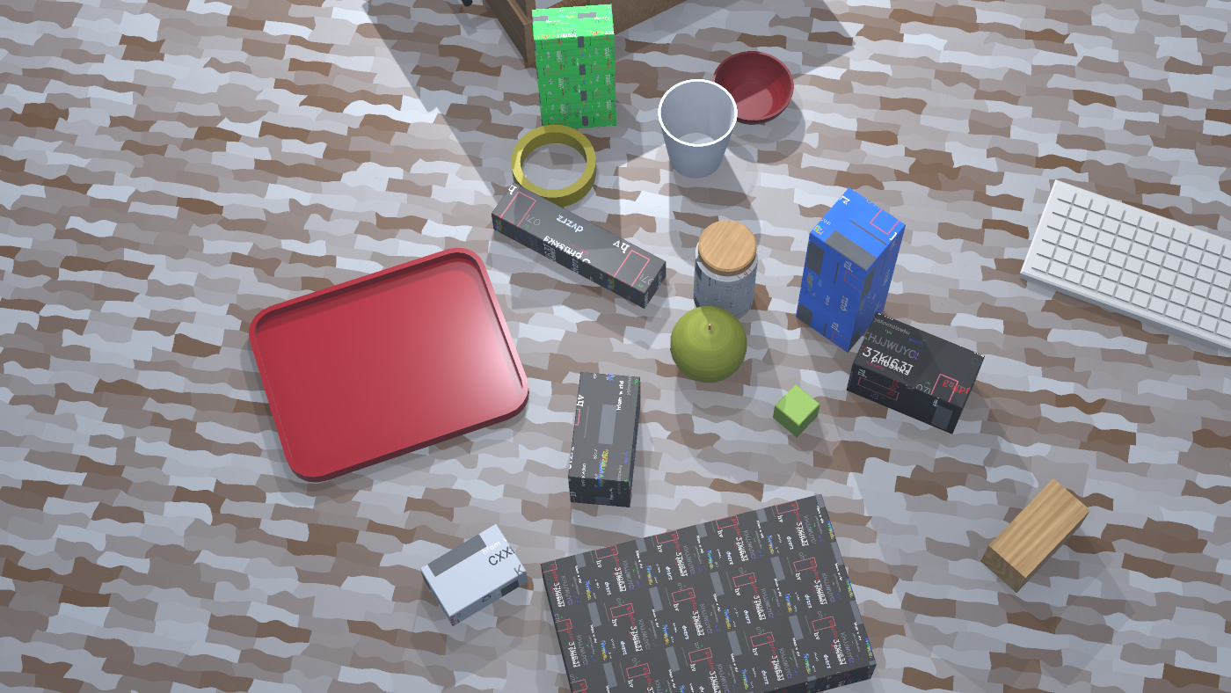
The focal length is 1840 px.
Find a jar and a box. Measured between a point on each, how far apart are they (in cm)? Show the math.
Jar: pixel (725, 267), depth ≈ 192.5 cm
Box: pixel (914, 372), depth ≈ 192.8 cm
Offset in the image plane ≈ 22.6 cm
Depth offset = 192.8 - 192.5 = 0.3 cm
Total distance = √(offset in the image plane² + depth offset²) = √(22.6² + 0.3²) = 22.6 cm
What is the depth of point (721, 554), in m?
1.863
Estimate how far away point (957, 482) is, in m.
1.951
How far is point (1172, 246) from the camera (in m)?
2.048
